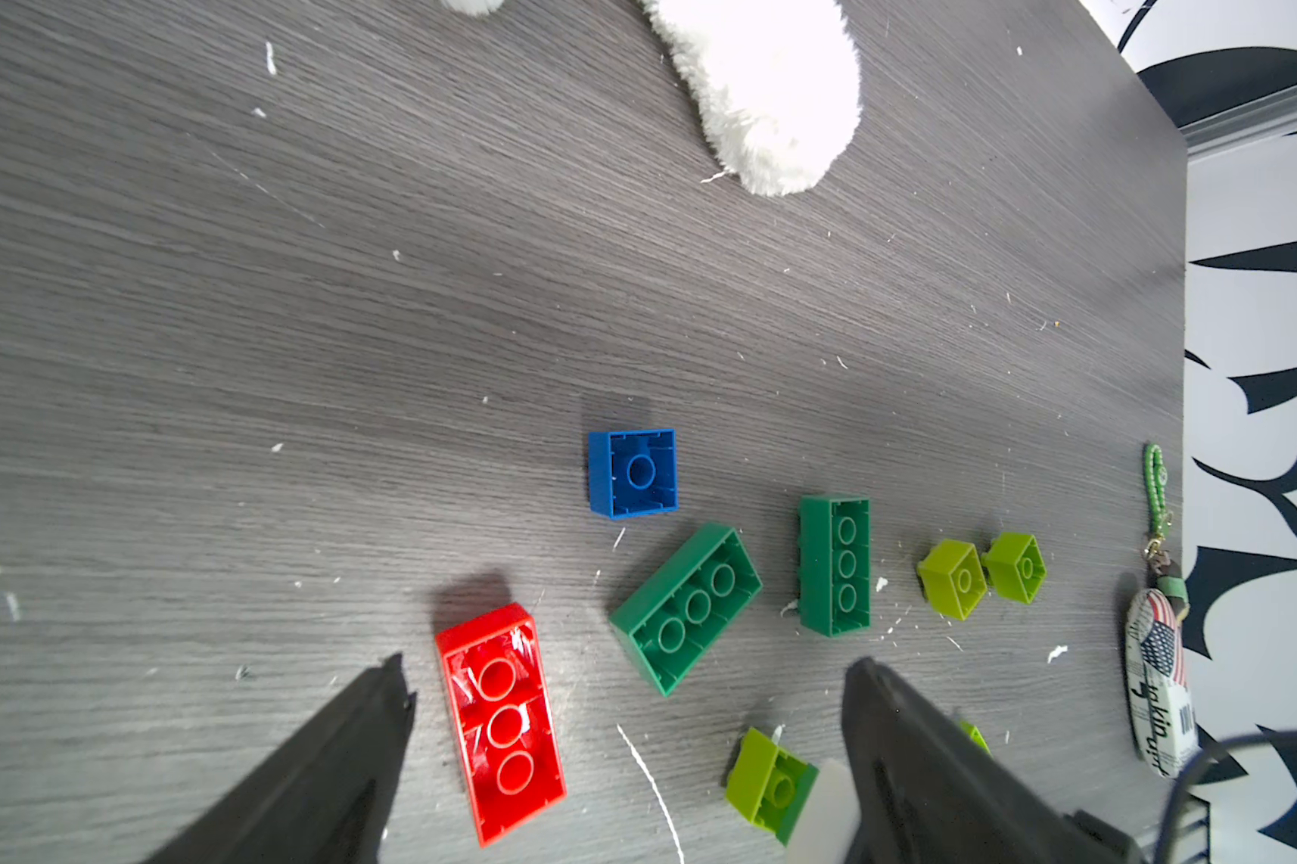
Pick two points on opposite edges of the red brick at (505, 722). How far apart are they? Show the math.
Physical size ≈ 3.2 cm
Opposite edges: (457, 733), (549, 714)
Size in pixels = sqrt((549 - 457)^2 + (733 - 714)^2) = 94 px
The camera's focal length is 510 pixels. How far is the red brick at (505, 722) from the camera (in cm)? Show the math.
Distance = focal length * physical size / size in pixels = 510 * 3.2 / 94 = 17.4 cm
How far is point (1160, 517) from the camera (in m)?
0.509
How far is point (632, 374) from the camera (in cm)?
22.6
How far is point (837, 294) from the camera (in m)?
0.294
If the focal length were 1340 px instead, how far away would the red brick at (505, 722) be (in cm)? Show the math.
Distance = focal length * physical size / size in pixels = 1340 * 3.2 / 94 = 45.6 cm
